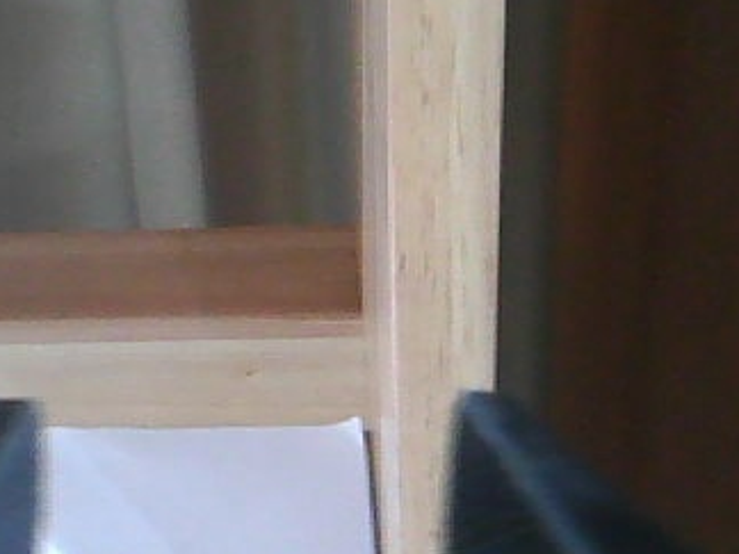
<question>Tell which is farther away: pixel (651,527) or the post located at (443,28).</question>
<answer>It's the post located at (443,28).</answer>
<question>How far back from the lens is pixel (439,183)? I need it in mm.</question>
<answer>Somewhere near 181 millimetres.</answer>
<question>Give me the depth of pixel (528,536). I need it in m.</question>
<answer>About 0.098 metres.</answer>
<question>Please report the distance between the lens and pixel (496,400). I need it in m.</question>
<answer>Approximately 0.119 metres.</answer>
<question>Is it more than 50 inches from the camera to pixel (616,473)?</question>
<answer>No</answer>
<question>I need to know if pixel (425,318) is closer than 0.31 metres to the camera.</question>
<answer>Yes</answer>
